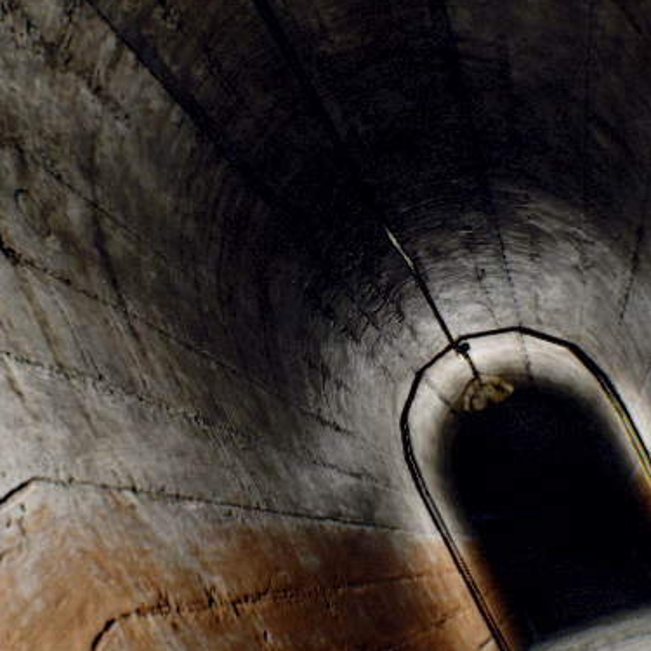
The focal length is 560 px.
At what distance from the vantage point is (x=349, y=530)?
270 centimetres

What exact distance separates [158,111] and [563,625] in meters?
7.70

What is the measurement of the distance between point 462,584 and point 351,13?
4270 millimetres

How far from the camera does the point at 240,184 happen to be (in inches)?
82.9

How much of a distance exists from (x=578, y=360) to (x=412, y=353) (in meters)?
1.27

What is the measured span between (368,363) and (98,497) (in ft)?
8.44

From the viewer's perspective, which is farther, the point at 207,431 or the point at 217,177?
the point at 217,177

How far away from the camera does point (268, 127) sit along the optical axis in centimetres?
202

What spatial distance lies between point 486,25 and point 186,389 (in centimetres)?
154

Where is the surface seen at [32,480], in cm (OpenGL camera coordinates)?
(-59, -31, -113)

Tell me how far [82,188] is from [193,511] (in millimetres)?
973

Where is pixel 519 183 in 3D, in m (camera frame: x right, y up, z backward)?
(0.90, 0.66, -2.54)

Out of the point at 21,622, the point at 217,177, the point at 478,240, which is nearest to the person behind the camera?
the point at 21,622

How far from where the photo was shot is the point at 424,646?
297 centimetres

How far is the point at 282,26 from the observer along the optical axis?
1.73 m

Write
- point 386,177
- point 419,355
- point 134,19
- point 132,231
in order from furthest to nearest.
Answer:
point 419,355 > point 386,177 > point 132,231 > point 134,19

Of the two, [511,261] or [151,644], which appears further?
[511,261]

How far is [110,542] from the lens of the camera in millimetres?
1253

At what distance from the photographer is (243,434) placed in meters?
2.10

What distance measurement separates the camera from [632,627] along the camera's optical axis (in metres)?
5.05

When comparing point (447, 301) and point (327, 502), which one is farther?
point (447, 301)

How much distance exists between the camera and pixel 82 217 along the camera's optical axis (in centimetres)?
157

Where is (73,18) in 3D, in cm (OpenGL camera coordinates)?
(-66, 80, -140)
